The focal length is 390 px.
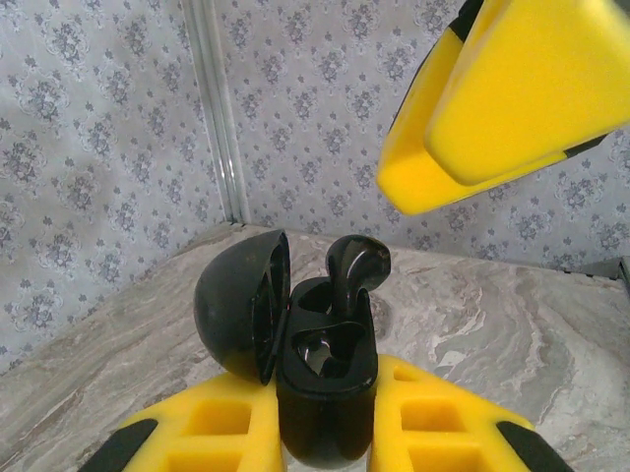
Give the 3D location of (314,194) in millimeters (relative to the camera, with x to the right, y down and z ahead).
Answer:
(-11, -87, 793)

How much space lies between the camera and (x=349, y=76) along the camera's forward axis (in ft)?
2.150

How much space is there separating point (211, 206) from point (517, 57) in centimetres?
80.5

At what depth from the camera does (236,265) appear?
7.8 centimetres

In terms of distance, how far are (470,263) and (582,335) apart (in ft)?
0.625

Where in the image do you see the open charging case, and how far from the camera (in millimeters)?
[325,393], 68 millimeters

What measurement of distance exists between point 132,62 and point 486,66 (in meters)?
0.682

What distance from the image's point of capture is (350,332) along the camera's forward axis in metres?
0.086

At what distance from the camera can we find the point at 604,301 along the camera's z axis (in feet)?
1.677

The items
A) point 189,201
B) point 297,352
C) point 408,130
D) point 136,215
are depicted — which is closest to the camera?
point 297,352

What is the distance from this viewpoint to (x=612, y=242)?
59.9cm

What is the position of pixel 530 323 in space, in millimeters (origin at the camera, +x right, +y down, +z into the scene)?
(266, 110, 485)

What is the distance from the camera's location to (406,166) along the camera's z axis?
0.110 meters

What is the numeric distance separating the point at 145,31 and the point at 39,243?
37.3 cm

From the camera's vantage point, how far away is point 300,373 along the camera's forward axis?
0.072m

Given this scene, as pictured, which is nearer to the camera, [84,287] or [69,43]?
[69,43]

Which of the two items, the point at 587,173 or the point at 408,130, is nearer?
the point at 408,130

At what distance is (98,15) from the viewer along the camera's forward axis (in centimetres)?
55.4
